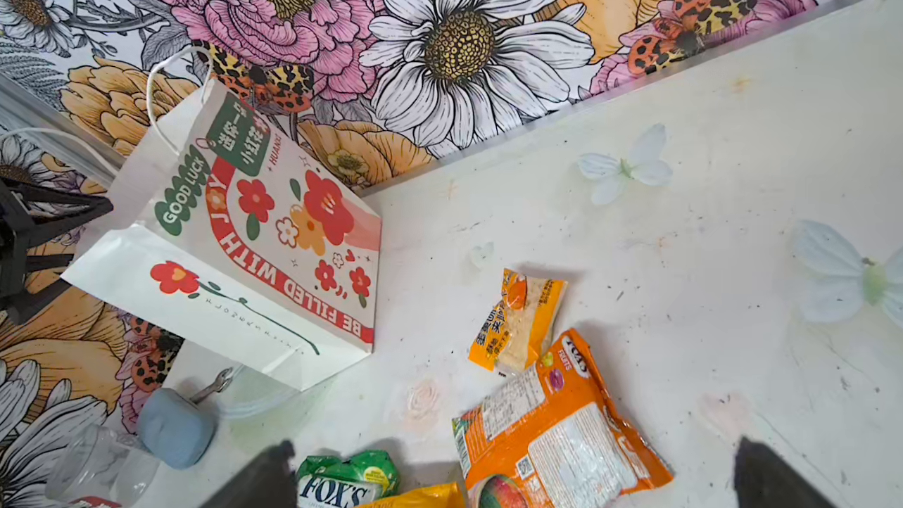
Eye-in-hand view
1. In a horizontally flipped copy of this photo, which side of the large green snack packet at (336, 485) would the red-and-yellow packet at (552, 452) be on: left or right?
Left
2. In a left-right flipped copy of this picture, which side would the large green snack packet at (336, 485) be on relative to the red-and-yellow packet at (552, 452), right or left?
Right
